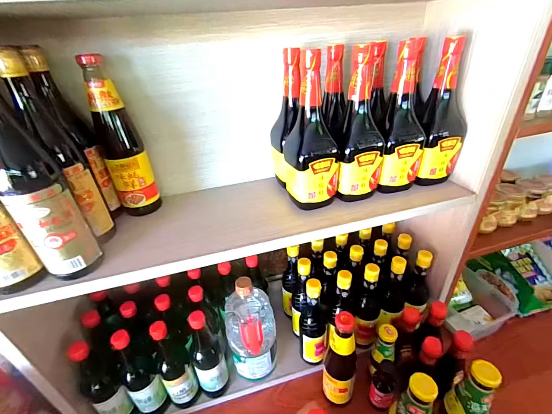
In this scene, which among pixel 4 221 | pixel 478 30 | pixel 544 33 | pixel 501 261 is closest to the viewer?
pixel 4 221

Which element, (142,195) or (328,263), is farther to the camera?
(328,263)

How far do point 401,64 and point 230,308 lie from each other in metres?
0.57

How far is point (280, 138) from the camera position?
21.34 inches

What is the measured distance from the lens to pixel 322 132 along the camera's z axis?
1.534 ft

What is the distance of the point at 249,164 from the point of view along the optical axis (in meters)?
0.59

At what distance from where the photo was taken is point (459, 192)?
55.7 centimetres

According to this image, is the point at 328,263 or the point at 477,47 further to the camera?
the point at 328,263

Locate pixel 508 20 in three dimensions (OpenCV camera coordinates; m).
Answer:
(0.374, -0.300, 0.446)

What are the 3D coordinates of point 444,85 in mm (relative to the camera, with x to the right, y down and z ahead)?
(306, -222, 505)

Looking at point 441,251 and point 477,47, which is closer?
point 477,47

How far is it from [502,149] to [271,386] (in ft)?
2.36

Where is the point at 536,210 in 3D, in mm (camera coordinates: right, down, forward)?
(664, 9, 705)

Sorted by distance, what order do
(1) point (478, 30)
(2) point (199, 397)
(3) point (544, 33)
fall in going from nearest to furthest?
(3) point (544, 33) → (1) point (478, 30) → (2) point (199, 397)

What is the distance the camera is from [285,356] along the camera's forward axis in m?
0.81

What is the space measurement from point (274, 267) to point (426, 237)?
41.4 centimetres

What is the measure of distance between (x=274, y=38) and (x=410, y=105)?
0.937ft

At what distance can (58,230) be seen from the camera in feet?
1.16

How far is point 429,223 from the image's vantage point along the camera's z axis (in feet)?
2.19

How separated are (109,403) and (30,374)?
18.4 centimetres

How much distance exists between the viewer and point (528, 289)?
75.3 cm

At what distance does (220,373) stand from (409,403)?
388mm

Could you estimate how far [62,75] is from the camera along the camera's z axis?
0.47 m
